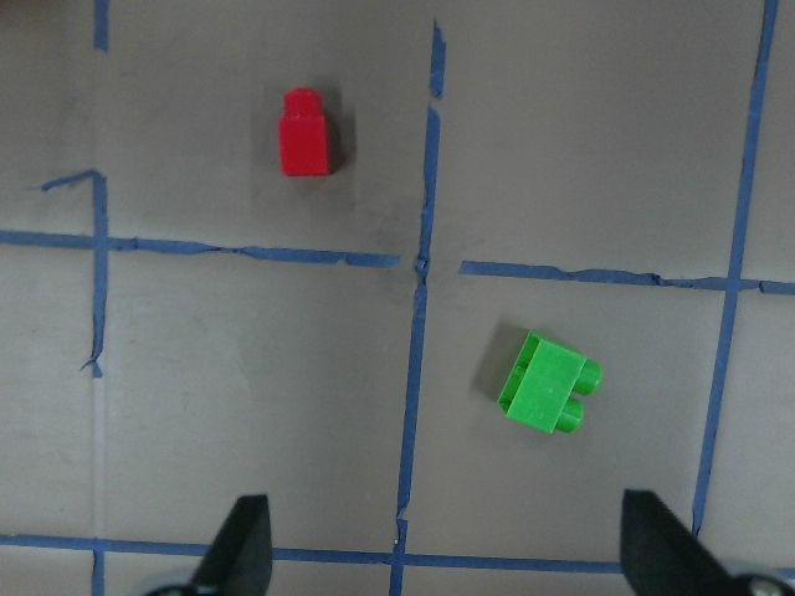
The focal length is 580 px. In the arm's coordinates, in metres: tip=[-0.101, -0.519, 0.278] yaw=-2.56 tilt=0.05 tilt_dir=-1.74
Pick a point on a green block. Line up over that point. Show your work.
Green block: at (550, 371)
Going straight down, the gripper lands at: (403, 345)
Offset right in the image: about 0.104 m
Offset up in the image: about -0.017 m
Image right, in the arm's axes = (cos(yaw), sin(yaw)) = (cos(-2.56), sin(-2.56)) = (-0.836, -0.549)
Image up, in the arm's axes = (-sin(yaw), cos(yaw)) = (0.549, -0.836)
Move = offset right * image right + offset up * image up = 0.104 * (-0.836, -0.549) + (-0.017) * (0.549, -0.836) = (-0.096, -0.043) m
Goal = tip + move = (-0.101, -0.519) + (-0.096, -0.043) = (-0.197, -0.562) m
Length of the move = sqrt((-0.096)^2 + (-0.043)^2) = 0.105 m
Lined up before moving (within 0.02 m)? 0.105 >= 0.02, so no
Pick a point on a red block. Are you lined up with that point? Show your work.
Red block: at (302, 124)
Going straight down, the gripper lands at: (403, 345)
Offset right in the image: about -0.067 m
Offset up in the image: about 0.159 m
Image right, in the arm's axes = (cos(yaw), sin(yaw)) = (cos(-2.56), sin(-2.56)) = (-0.836, -0.549)
Image up, in the arm's axes = (-sin(yaw), cos(yaw)) = (0.549, -0.836)
Move = offset right * image right + offset up * image up = -0.067 * (-0.836, -0.549) + 0.159 * (0.549, -0.836) = (0.143, -0.096) m
Goal = tip + move = (-0.101, -0.519) + (0.143, -0.096) = (0.042, -0.615) m
Length of the move = sqrt(0.143^2 + (-0.096)^2) = 0.172 m
Lined up (within 0.02 m)? 0.172 >= 0.02, so no
